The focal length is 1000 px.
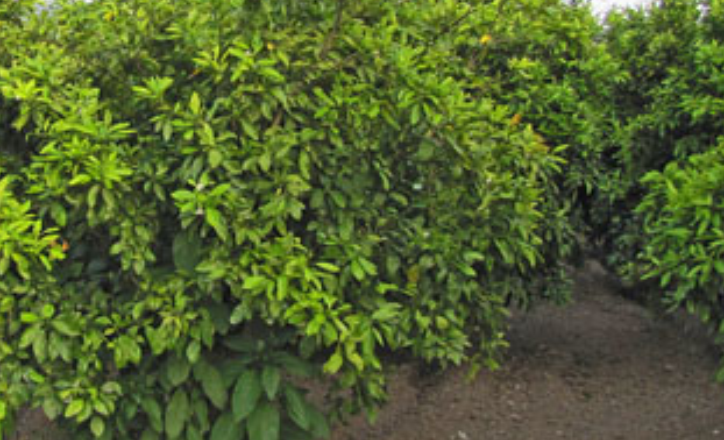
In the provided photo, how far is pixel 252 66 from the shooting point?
305cm

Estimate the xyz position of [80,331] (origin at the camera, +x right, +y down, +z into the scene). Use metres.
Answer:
(-0.96, 0.38, 3.33)

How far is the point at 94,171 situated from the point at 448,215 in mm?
1419

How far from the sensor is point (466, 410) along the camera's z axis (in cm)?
526

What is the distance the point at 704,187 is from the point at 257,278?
1.38m

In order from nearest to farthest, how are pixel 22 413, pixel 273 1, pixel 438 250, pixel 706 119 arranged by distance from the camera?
pixel 273 1 < pixel 438 250 < pixel 22 413 < pixel 706 119

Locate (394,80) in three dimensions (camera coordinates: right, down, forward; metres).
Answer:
(0.10, -0.45, 3.36)

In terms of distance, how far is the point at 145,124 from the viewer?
3373 mm

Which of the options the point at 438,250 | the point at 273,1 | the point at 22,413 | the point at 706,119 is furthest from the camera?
the point at 706,119

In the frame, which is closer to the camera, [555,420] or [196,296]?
[196,296]

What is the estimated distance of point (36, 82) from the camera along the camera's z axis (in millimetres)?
3265

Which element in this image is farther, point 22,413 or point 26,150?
point 22,413

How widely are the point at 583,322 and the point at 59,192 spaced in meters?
4.91

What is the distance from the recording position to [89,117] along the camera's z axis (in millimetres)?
3147

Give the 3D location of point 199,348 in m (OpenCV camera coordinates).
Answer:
(-0.56, 0.44, 3.39)

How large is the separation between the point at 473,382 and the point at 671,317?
85.7 inches

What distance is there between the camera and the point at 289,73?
10.6ft

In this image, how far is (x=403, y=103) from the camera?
3320 mm

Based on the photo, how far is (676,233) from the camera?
329 cm

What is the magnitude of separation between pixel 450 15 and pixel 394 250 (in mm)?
895

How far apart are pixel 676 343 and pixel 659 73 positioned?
5.58ft

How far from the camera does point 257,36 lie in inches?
123

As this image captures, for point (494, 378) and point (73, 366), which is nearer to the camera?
point (73, 366)
